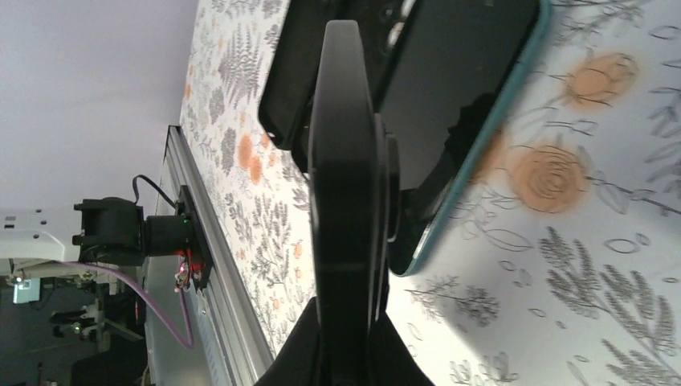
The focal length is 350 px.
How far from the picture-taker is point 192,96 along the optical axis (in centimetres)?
61.0

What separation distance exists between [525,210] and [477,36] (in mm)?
80

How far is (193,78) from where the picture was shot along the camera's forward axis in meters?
0.60

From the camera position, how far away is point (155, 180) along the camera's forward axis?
2.632 feet

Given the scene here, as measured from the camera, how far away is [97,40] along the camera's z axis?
0.60 meters

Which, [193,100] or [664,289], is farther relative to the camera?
[193,100]

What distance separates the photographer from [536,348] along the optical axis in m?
0.14

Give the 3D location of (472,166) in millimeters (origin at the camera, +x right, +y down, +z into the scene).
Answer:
(60, -14, 159)

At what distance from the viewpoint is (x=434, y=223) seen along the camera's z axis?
172 millimetres

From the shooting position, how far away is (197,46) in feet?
1.94

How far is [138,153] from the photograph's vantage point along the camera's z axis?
0.75 metres

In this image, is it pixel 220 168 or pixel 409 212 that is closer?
pixel 409 212

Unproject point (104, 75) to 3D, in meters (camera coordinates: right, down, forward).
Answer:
(-0.442, -0.225, 0.636)

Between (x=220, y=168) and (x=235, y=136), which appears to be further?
(x=220, y=168)

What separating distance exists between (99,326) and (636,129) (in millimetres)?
4096

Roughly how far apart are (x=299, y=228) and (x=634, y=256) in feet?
0.74

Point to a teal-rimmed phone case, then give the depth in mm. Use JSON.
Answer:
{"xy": [458, 88], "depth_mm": 162}

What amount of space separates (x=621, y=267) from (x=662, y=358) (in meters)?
0.03
